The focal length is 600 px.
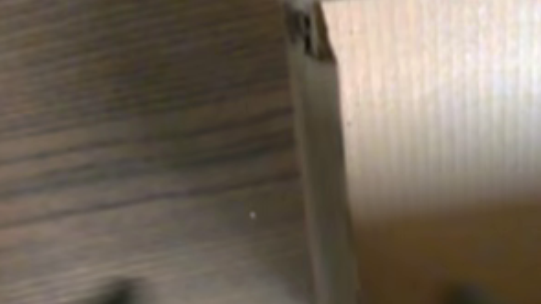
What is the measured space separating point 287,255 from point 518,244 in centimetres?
7.3

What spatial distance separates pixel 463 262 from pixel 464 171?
0.03 m

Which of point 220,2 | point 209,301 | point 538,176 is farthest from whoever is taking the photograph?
point 209,301

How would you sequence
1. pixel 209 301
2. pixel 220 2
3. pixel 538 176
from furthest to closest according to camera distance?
1. pixel 209 301
2. pixel 538 176
3. pixel 220 2

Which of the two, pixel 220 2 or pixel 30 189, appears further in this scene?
pixel 30 189

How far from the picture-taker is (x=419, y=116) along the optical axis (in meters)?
0.17

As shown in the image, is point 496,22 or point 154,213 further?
point 154,213

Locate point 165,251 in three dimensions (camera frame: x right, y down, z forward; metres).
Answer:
(-0.032, 0.031, 0.191)

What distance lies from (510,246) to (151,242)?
11.3 cm

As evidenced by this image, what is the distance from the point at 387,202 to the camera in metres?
0.18

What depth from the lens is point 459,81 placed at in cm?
16.2

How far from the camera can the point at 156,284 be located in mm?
198

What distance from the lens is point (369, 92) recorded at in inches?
6.45

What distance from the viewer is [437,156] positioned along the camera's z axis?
17.4cm

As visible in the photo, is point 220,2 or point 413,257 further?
point 413,257

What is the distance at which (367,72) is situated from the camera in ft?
0.53

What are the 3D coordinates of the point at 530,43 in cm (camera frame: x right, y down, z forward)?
(7.1, -3.0, 15.6)

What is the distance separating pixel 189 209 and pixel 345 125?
54mm

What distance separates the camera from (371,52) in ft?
0.52

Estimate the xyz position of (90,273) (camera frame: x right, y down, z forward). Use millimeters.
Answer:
(-57, 38, 196)

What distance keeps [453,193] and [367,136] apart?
0.03 m

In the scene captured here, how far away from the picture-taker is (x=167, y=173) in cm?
17.8
